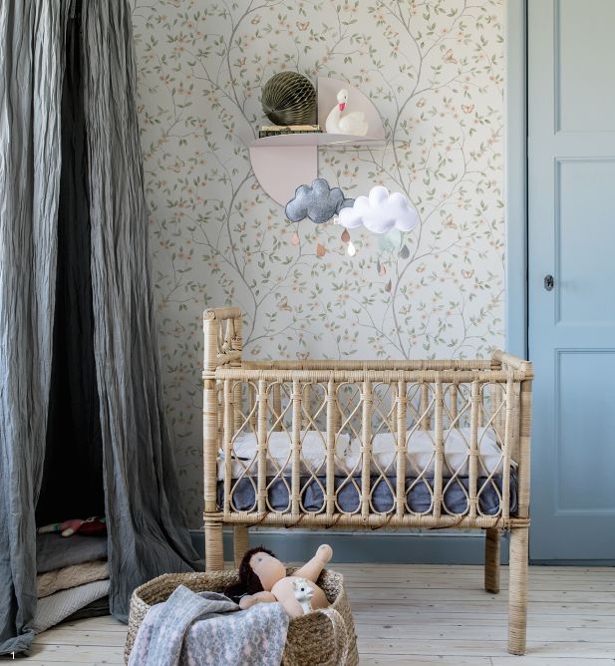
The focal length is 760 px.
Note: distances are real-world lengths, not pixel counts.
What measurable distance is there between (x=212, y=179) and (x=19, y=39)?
0.87 m

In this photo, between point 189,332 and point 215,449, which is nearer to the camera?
point 215,449

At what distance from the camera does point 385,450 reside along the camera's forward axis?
211 cm

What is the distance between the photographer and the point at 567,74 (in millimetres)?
2676

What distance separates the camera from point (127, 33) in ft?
8.28

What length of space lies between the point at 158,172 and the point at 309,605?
167 cm

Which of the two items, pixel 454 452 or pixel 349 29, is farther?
pixel 349 29

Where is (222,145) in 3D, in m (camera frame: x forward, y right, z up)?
(2.77, -0.31, 0.68)

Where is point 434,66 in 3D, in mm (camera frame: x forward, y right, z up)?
(2703, 449, 945)

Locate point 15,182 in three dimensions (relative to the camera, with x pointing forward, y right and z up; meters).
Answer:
(2.07, -0.79, 0.41)

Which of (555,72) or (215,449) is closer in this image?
(215,449)

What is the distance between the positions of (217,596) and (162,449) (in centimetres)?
84

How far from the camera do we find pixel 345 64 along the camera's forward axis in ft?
8.92

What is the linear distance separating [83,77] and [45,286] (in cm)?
70

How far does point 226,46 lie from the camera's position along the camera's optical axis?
2750mm

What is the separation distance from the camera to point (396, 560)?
273 cm

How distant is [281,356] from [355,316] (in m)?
0.31

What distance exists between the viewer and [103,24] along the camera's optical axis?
2346 mm

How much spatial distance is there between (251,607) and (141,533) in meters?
0.81

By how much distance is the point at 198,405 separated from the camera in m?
2.81

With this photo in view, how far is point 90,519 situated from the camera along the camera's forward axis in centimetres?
257
